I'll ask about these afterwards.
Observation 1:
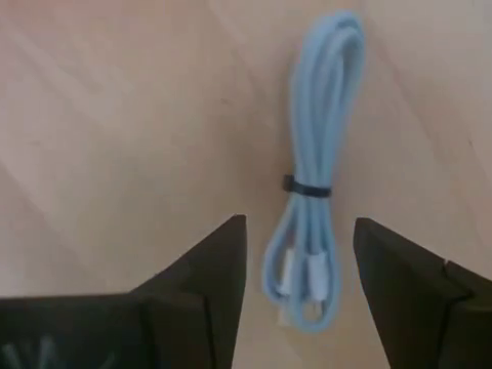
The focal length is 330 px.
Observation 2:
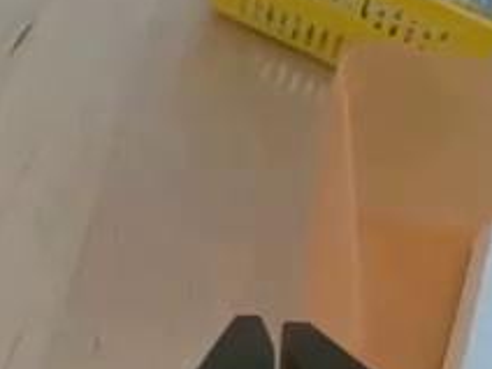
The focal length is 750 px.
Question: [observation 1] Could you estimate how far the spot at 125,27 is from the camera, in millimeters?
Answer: 115 mm.

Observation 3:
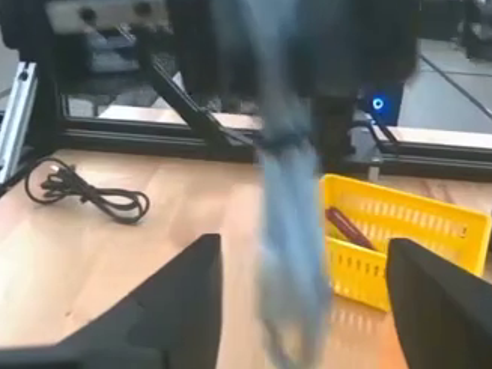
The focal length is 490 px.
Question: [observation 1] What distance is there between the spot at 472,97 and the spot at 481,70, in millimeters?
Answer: 10 mm.

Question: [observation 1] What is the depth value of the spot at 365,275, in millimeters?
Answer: 90 mm.

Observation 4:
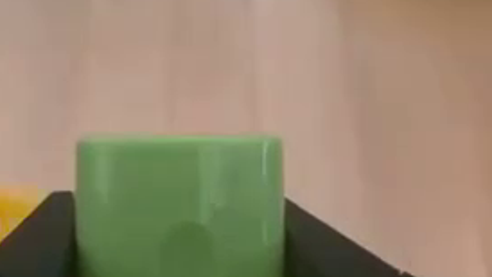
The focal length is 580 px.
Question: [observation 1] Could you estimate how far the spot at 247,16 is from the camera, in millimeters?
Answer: 115 mm.

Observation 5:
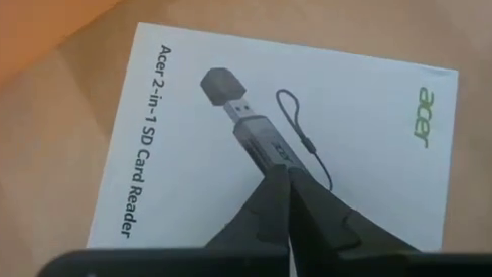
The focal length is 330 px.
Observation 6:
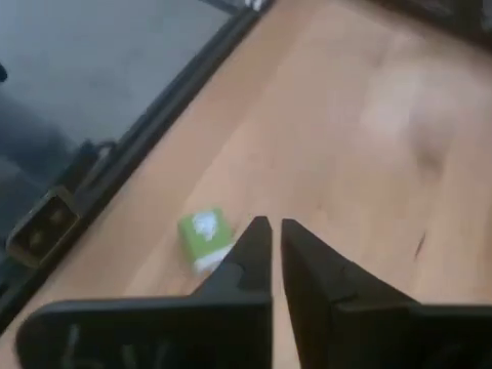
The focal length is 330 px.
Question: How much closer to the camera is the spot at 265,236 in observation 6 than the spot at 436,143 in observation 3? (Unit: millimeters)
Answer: 571 mm.

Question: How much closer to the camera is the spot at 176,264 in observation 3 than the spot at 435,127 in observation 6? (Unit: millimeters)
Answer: 242 mm.

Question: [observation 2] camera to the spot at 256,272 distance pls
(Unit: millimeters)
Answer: 263 mm.

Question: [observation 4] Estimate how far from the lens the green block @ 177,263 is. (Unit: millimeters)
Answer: 77 mm.

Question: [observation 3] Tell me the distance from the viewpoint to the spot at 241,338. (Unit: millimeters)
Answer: 348 mm.

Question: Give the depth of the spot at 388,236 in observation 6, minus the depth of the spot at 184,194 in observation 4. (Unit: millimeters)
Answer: 192 mm.

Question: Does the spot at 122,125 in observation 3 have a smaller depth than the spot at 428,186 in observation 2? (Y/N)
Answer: N.

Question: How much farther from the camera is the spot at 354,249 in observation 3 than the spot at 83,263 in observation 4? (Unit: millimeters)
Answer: 280 mm.

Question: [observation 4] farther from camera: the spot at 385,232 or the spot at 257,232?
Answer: The spot at 385,232.

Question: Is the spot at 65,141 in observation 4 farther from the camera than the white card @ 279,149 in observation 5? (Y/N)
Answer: Y.

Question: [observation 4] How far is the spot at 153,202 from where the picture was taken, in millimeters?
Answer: 77 mm.

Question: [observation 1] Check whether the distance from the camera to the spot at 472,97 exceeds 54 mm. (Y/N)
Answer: Y.

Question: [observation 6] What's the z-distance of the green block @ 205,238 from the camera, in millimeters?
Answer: 214 mm.

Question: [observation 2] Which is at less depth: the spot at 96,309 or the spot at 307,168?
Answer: The spot at 96,309.

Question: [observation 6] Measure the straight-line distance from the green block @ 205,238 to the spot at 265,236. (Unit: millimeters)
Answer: 130 mm.

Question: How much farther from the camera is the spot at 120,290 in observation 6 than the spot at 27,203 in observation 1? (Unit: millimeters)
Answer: 98 mm.

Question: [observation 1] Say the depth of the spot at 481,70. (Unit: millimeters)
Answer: 121 mm.

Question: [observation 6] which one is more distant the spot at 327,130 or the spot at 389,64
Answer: The spot at 389,64.

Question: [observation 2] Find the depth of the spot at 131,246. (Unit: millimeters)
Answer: 259 mm.

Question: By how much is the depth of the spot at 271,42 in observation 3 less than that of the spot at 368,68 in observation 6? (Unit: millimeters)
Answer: 257 mm.

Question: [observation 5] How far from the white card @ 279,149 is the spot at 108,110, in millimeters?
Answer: 62 mm.

